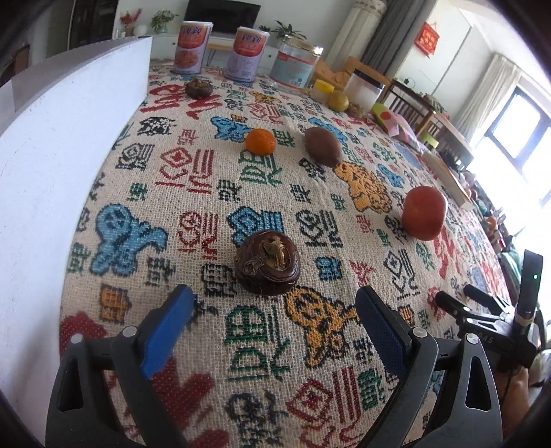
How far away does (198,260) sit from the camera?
13.2 centimetres

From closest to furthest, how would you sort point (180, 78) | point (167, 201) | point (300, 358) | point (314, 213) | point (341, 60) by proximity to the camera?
1. point (300, 358)
2. point (167, 201)
3. point (314, 213)
4. point (180, 78)
5. point (341, 60)

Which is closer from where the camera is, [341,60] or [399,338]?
[399,338]

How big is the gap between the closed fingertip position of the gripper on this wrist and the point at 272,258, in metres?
0.018

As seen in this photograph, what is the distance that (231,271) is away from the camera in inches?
5.35

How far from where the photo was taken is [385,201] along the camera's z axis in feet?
0.833

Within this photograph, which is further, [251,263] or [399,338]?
[251,263]

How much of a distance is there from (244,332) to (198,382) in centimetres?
4.2

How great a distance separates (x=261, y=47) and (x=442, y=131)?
3.443 meters

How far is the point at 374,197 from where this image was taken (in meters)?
0.248

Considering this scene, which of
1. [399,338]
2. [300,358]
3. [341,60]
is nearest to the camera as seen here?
[399,338]

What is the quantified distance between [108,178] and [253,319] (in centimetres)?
16.5

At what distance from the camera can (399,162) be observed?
0.373 m

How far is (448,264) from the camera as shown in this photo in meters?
0.233

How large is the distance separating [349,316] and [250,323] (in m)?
0.074

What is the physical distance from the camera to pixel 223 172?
18.6 cm

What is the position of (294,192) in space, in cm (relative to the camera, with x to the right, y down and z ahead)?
(2.1, -3.4, 20.2)

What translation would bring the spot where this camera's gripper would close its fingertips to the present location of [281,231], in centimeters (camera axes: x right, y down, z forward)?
(0.7, -3.2, 3.8)

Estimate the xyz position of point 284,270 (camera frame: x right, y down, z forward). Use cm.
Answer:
(0.7, 2.5, 12.4)

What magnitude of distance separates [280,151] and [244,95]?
0.171 metres

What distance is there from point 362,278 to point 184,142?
0.708 feet

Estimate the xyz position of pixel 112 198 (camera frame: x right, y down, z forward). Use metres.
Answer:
(-0.127, -0.023, 0.133)

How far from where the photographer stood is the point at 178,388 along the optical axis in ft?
0.271

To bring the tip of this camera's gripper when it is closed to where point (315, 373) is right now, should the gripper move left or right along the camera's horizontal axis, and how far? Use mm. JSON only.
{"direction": "right", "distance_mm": 28}

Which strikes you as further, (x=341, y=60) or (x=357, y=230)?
(x=341, y=60)

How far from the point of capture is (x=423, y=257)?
21.5 centimetres

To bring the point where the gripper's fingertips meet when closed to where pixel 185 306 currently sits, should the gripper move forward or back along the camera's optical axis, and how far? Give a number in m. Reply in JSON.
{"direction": "back", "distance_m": 0.032}
